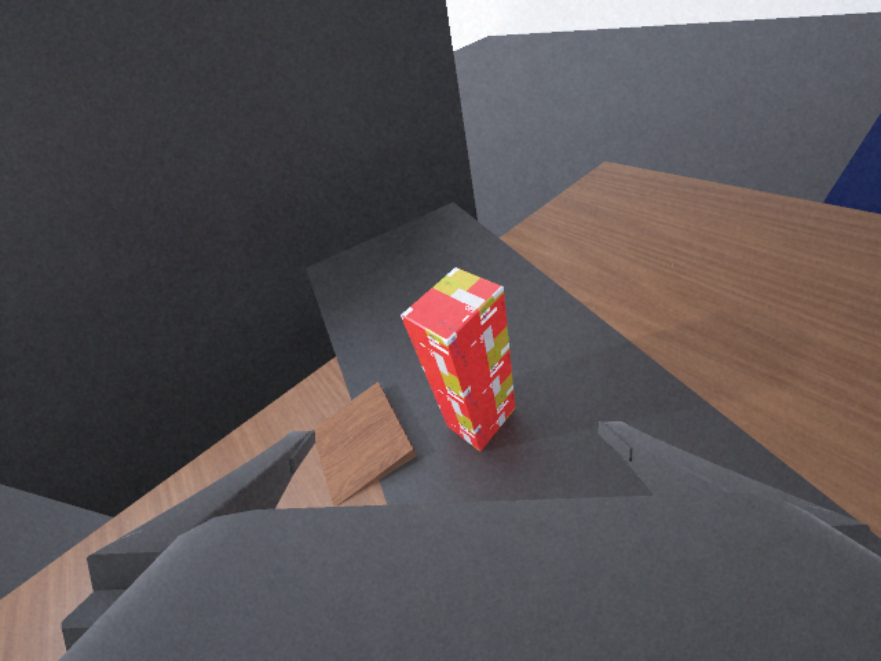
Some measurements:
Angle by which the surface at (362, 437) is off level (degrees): 10°
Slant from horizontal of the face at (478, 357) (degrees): 90°
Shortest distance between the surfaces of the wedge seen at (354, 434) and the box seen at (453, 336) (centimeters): 3.4 cm
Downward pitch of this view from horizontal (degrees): 47°
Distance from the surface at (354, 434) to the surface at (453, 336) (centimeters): 17.6 cm
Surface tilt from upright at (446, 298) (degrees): 90°
